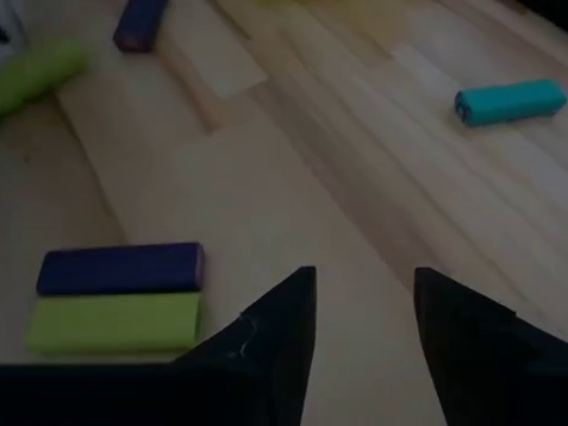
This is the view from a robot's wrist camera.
finger alignment to the yellow-green block seen at (101,324):
left by 11.6 cm and down by 5.3 cm
gripper move toward the teal oblong plastic block seen at (490,105):
right by 9.9 cm, up by 3.3 cm and forward by 17.9 cm
TCP to the yellow-green block seen at (101,324) along tool axis:
5.1 cm
